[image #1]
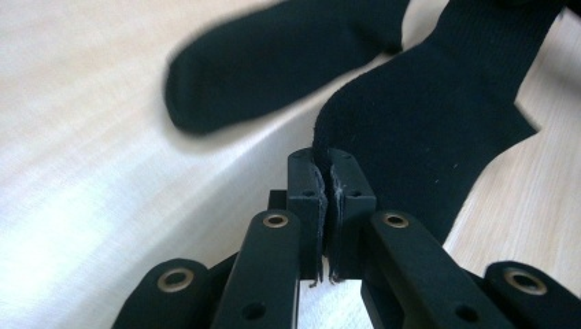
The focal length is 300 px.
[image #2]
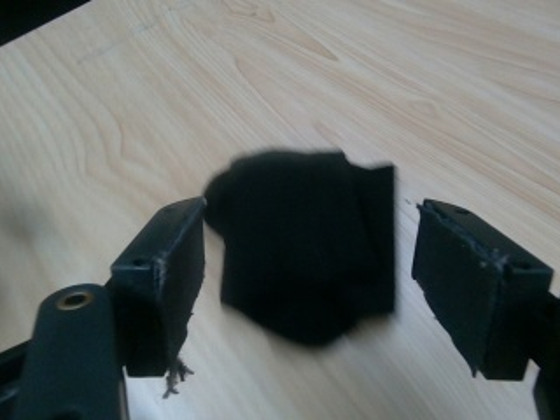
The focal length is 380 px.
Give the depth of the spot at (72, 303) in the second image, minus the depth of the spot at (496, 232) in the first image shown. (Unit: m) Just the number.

-0.104

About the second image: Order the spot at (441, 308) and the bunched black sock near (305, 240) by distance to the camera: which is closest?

spot at (441, 308)

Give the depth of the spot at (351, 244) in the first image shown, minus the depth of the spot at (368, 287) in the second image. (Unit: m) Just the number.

-0.091

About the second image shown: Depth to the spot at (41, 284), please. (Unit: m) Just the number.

0.206

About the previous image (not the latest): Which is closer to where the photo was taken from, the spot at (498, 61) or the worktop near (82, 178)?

worktop near (82, 178)

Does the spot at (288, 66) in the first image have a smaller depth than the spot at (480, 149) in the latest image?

Yes.

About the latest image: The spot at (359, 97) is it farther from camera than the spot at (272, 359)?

Yes.

